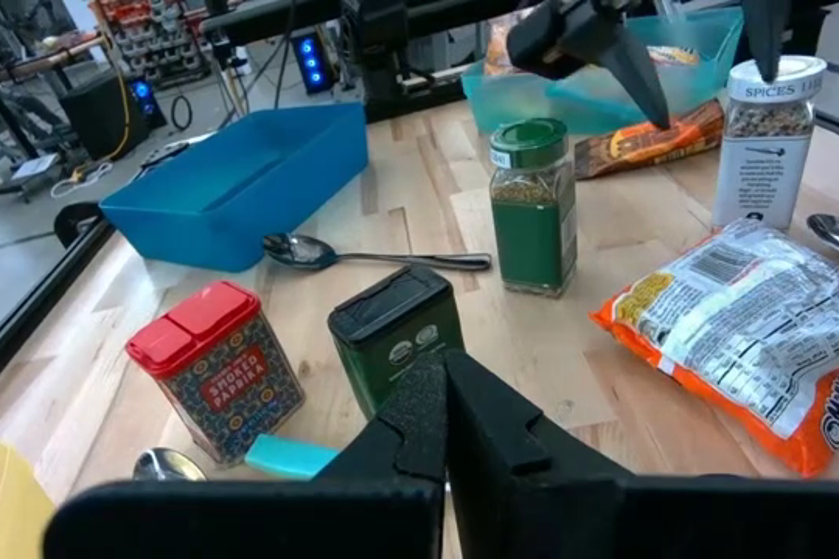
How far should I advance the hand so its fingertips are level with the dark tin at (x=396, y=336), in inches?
4.4 inches
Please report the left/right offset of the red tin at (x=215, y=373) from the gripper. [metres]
0.102 metres left
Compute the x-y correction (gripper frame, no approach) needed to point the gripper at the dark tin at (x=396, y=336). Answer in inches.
0.3 inches left, 1.8 inches down
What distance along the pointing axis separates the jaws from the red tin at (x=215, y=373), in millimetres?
131 millimetres
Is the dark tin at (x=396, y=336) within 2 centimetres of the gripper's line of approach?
No
